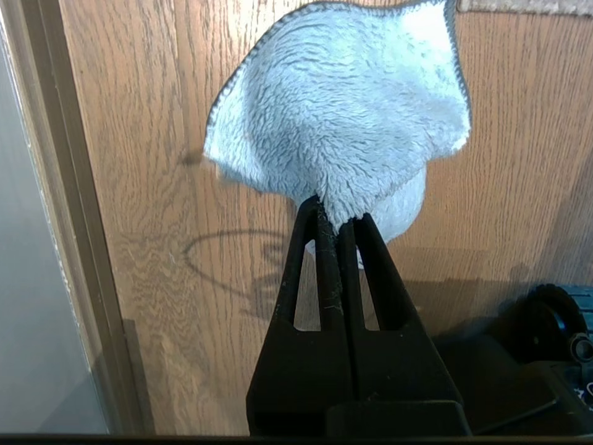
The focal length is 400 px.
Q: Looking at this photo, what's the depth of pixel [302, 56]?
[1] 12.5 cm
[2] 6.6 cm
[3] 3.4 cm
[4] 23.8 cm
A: [1]
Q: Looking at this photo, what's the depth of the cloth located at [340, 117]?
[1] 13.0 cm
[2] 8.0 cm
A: [1]
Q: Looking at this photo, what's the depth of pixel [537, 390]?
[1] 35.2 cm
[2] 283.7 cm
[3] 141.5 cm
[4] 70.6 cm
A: [1]
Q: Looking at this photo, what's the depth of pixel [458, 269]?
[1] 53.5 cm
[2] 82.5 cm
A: [1]
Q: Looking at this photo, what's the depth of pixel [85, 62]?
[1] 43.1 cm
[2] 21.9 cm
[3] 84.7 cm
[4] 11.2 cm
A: [1]
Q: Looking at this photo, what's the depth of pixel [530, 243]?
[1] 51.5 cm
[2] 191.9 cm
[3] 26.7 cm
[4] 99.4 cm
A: [1]
